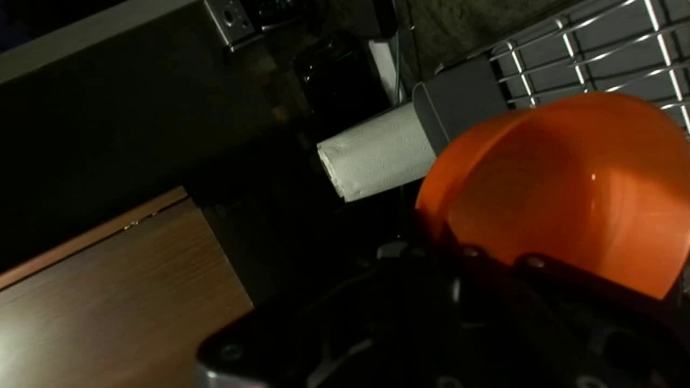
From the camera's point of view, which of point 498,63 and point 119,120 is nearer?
point 498,63

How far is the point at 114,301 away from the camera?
23.91 inches

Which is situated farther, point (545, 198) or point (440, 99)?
point (440, 99)

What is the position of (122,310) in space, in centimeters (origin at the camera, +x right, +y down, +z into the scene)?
(-34.7, 17.8, 61.0)

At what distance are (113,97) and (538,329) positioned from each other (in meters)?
1.73

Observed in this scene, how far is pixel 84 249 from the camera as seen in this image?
60.0 cm

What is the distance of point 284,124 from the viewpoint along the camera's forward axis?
64.55 inches

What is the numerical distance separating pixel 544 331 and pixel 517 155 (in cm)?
11.9

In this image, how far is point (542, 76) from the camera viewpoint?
1.562 feet

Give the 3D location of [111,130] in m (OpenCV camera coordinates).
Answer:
(-0.898, -0.246, 1.502)

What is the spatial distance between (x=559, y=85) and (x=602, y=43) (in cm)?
7.9

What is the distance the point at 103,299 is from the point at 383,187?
498 millimetres

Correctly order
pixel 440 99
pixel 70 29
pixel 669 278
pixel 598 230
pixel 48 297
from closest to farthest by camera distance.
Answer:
pixel 669 278 < pixel 598 230 < pixel 440 99 < pixel 48 297 < pixel 70 29

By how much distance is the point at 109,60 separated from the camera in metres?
1.48

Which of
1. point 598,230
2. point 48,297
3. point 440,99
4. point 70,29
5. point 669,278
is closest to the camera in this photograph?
point 669,278

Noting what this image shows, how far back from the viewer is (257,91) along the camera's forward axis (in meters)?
1.61

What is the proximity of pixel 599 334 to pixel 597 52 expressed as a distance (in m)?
0.38

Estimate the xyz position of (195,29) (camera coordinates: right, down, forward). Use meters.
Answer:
(-0.589, -0.642, 1.534)

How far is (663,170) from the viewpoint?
0.558 feet

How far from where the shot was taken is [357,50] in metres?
1.18

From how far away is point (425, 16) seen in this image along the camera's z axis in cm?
74.6

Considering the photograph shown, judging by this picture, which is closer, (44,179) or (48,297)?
(48,297)

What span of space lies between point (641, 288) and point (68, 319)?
71.3 cm
